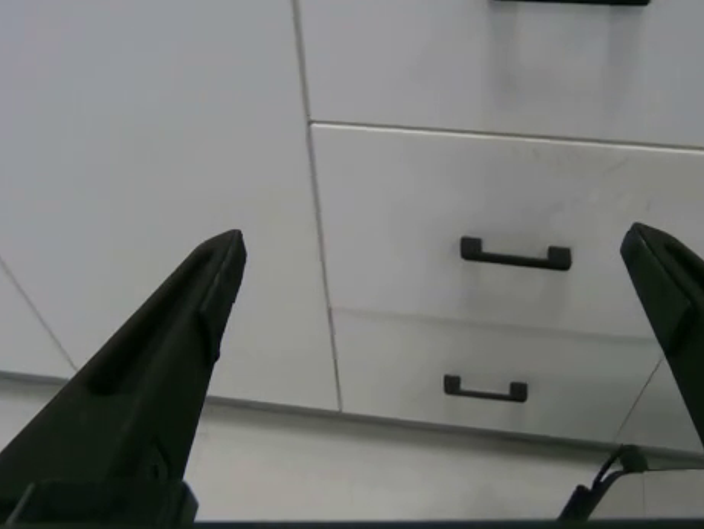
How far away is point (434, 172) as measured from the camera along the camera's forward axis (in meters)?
0.416

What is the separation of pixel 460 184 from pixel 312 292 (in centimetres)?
20.6

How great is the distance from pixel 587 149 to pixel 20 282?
643 millimetres

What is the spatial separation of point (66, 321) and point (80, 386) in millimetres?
665

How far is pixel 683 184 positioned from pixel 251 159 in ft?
1.184

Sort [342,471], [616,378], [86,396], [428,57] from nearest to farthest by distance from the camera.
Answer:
[86,396], [428,57], [616,378], [342,471]

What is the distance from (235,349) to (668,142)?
1.673 feet

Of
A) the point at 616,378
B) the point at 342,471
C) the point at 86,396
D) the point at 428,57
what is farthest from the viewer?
the point at 342,471

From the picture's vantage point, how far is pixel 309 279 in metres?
0.529

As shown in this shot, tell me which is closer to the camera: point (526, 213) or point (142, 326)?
point (142, 326)

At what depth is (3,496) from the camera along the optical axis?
6.8cm

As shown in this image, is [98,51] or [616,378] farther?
[616,378]

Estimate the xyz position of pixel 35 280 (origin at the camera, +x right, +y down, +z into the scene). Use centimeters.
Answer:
(-37.3, 2.0, 62.9)

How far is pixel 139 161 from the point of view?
48.1cm

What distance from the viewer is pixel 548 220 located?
0.423m

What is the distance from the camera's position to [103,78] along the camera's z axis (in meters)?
0.433

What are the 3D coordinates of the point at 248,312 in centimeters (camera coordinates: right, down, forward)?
(-11.7, 5.5, 58.0)

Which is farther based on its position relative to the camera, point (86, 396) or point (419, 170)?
point (419, 170)

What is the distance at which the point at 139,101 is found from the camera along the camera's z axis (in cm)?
44.0

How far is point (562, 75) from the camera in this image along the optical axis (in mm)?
349

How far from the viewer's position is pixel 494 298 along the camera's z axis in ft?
1.629

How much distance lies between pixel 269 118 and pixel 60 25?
0.168 meters

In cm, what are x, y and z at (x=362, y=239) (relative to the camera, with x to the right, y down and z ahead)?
(1.0, -2.4, 48.0)
